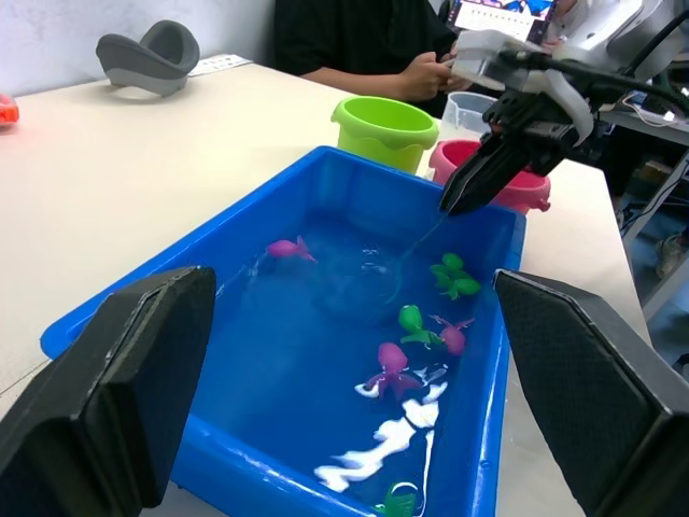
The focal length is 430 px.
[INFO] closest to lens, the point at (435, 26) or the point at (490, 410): The point at (490, 410)
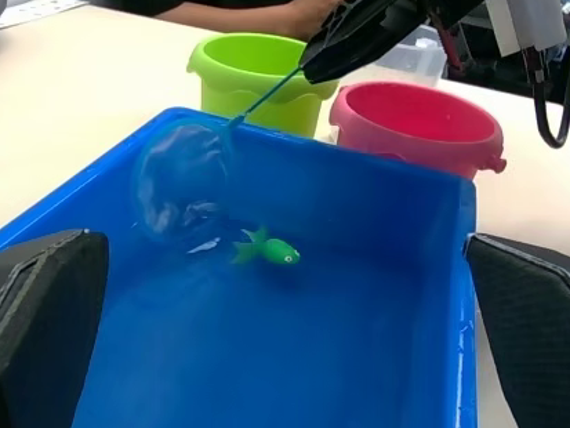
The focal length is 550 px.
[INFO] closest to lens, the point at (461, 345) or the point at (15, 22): The point at (461, 345)
